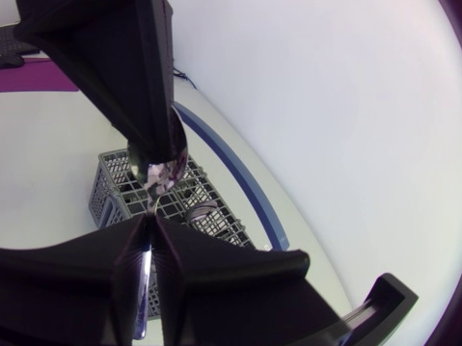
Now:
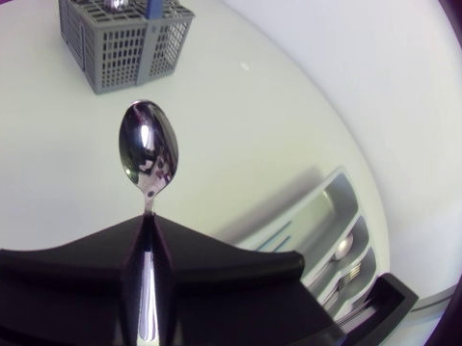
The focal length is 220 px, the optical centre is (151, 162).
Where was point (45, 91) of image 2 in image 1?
hidden
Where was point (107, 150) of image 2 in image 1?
out of view
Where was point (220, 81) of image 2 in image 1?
hidden
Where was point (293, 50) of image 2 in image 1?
[304, 203]
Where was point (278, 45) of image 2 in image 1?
[290, 196]
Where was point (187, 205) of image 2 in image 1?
out of view
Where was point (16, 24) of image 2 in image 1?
[26, 152]
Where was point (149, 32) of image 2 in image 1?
hidden
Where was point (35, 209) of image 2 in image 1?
out of view
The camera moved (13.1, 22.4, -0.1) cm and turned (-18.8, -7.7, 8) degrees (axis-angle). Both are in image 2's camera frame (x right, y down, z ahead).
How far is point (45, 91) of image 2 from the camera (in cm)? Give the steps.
In image 1: hidden, so can't triangulate
Depth by eye ~ 29.5 cm
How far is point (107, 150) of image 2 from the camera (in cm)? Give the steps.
In image 1: out of view, so can't triangulate
Depth by eye ~ 26.7 cm
